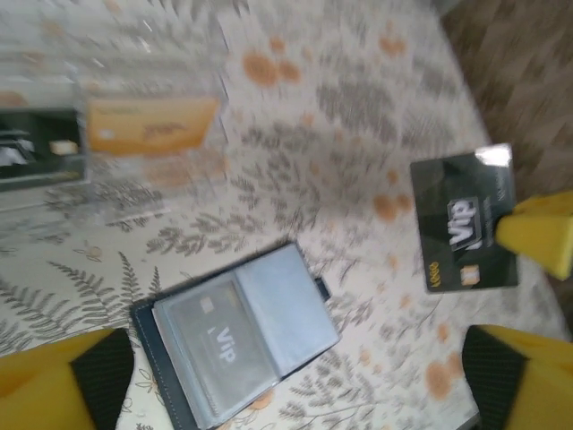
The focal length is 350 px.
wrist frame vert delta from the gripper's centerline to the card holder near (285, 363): down by 6.3 inches
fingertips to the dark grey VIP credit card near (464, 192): 6.1 inches
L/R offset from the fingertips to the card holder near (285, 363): left by 0.2 inches
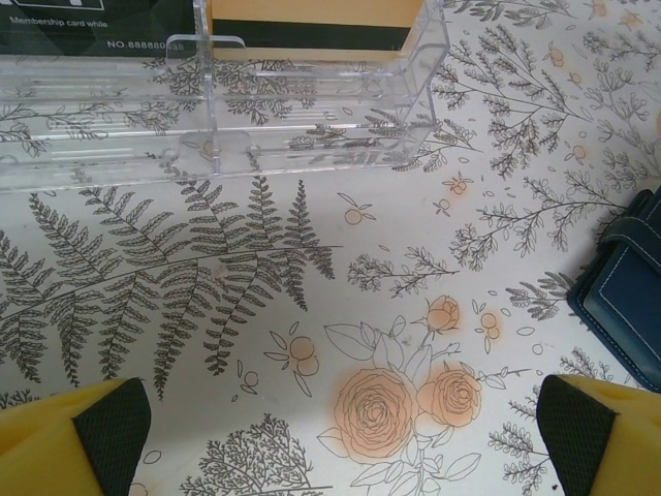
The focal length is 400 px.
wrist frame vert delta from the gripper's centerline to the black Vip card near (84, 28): up by 3.2 inches
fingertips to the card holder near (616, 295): 7.3 inches
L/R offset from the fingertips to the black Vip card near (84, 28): left by 3.6 inches
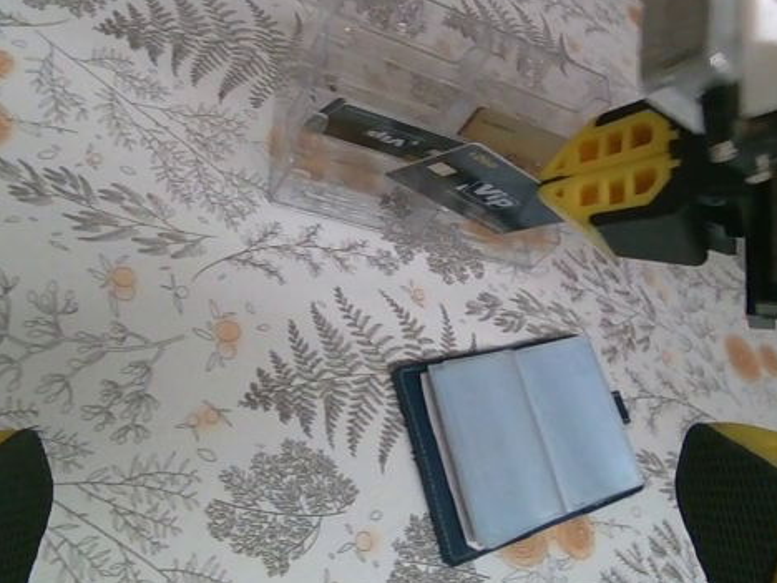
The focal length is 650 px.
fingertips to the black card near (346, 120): 10.7 inches
